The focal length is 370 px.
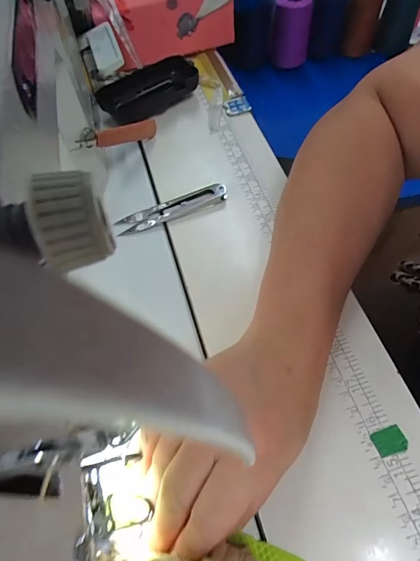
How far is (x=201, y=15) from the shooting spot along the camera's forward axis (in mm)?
421

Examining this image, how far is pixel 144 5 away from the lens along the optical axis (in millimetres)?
395

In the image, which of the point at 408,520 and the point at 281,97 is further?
the point at 281,97

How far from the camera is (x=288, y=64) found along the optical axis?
723 millimetres

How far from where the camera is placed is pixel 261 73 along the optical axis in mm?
696

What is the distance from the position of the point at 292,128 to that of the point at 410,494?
2.281ft

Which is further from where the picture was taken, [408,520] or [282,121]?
[282,121]

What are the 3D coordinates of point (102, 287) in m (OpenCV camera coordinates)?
(-0.094, 0.006, 0.319)

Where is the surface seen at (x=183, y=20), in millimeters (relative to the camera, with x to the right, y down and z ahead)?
(-30, -301, 423)

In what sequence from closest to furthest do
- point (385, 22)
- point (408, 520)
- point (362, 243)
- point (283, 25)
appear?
1. point (408, 520)
2. point (362, 243)
3. point (283, 25)
4. point (385, 22)

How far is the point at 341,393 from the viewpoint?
0.794 ft

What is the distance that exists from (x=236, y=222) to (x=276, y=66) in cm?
54.5

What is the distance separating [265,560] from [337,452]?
0.236 ft

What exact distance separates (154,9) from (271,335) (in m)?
0.389

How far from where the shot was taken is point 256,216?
12.71 inches

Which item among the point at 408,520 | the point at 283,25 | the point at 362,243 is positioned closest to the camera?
the point at 408,520

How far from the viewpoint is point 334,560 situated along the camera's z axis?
0.198 metres

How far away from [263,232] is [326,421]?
15.7cm

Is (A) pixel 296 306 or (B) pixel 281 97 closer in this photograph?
(A) pixel 296 306

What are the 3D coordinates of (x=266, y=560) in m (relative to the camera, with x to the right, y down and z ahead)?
(0.031, 0.152, 0.199)

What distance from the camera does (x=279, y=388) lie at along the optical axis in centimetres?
18.8

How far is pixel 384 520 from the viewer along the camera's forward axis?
0.206 m

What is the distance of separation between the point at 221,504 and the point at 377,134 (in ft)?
0.807
